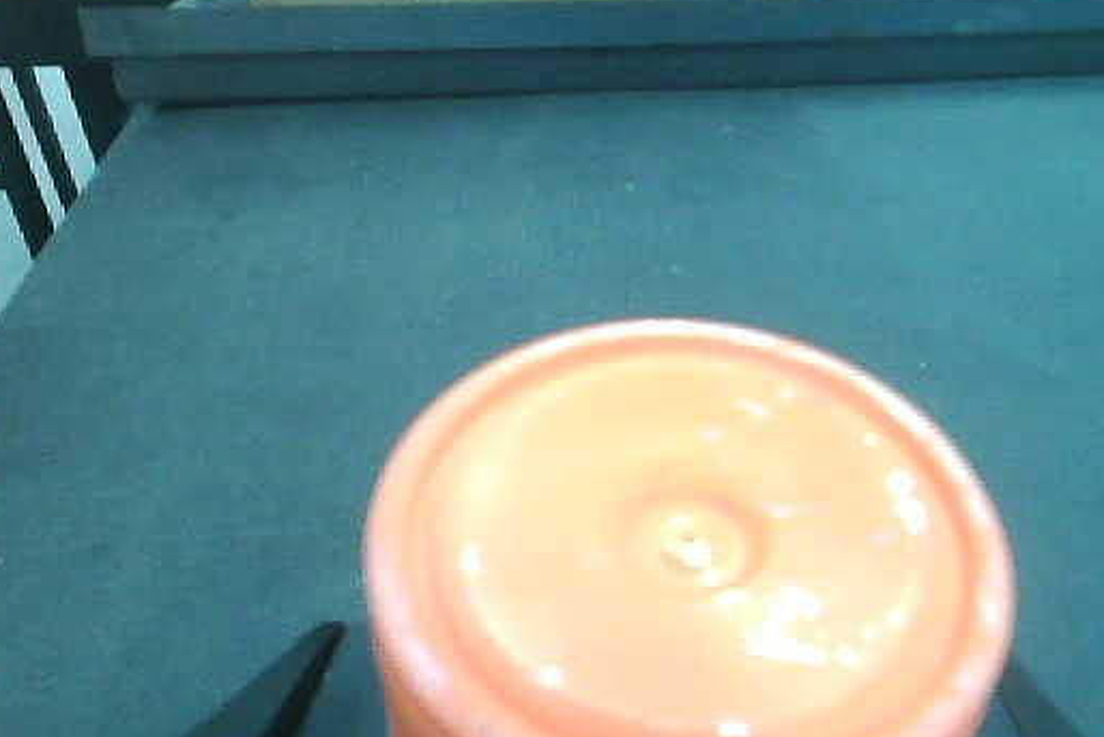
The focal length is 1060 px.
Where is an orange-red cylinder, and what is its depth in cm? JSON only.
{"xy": [692, 604], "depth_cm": 8.3}
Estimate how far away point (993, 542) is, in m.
0.090
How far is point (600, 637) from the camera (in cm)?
8.0
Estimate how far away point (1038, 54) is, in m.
0.948
